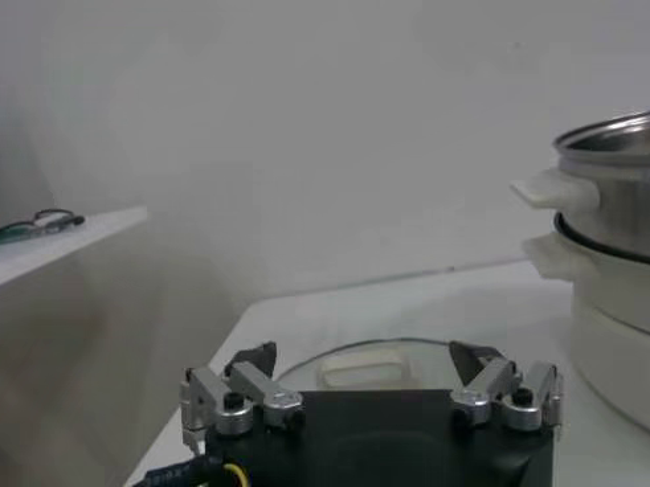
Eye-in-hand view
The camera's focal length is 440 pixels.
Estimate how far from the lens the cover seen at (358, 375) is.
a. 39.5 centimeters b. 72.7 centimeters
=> a.
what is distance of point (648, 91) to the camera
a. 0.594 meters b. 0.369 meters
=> a.
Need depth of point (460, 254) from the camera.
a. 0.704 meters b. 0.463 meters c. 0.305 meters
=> a.
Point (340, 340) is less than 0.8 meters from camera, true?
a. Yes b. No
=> a.
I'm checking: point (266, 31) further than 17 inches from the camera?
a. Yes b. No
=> a.
